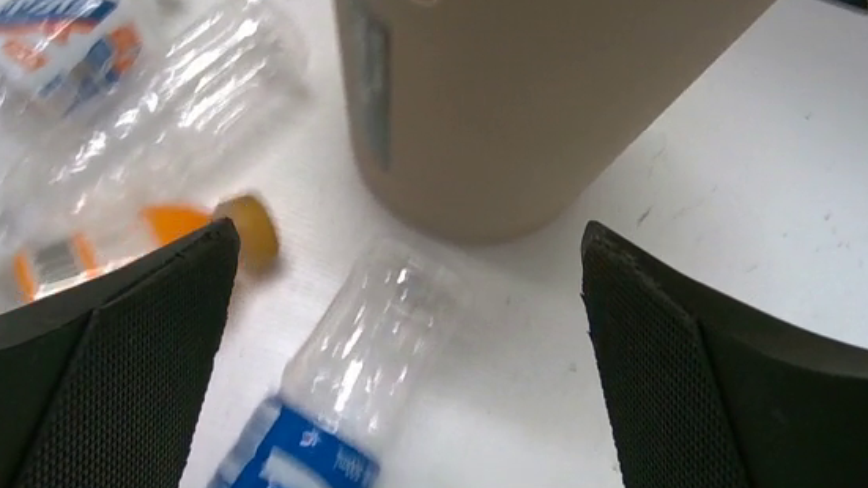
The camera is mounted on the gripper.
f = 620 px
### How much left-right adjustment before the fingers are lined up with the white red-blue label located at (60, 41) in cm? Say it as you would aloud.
twenty centimetres to the left

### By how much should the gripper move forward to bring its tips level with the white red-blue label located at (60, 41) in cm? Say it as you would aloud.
eighteen centimetres

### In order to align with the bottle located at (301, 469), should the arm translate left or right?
left

